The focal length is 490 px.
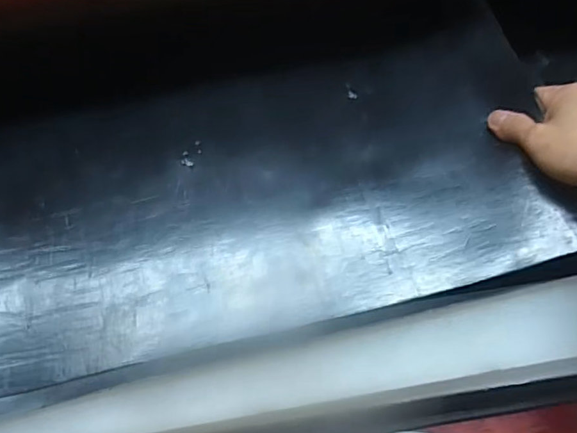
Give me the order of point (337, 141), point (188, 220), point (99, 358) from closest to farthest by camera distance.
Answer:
point (99, 358) → point (188, 220) → point (337, 141)

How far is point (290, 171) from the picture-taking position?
1.362ft

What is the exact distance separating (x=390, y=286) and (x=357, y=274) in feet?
0.082

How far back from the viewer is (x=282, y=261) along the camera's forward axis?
380 millimetres

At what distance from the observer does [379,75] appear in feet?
1.535

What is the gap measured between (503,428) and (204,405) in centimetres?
22.7

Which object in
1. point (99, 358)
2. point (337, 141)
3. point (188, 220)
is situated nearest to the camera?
point (99, 358)

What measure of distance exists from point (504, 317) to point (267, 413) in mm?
184

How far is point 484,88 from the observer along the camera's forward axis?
1.458 feet

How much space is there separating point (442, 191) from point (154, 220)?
231mm

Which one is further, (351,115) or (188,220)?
(351,115)

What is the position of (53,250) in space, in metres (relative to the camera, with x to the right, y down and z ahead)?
(-0.189, 0.028, 0.375)

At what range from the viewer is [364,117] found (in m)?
0.444

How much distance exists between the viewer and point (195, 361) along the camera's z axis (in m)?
0.345

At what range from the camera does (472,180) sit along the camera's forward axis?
1.336 ft

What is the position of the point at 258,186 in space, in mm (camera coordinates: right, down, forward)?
(-26, -24, 409)

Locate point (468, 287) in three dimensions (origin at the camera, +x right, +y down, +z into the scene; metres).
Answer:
(0.129, 0.052, 0.374)

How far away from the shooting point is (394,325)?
367 millimetres

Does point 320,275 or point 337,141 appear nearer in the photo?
point 320,275

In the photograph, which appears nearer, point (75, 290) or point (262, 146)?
point (75, 290)

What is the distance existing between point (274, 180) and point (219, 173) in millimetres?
47

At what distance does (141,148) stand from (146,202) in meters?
0.056

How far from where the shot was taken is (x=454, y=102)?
44.4 centimetres
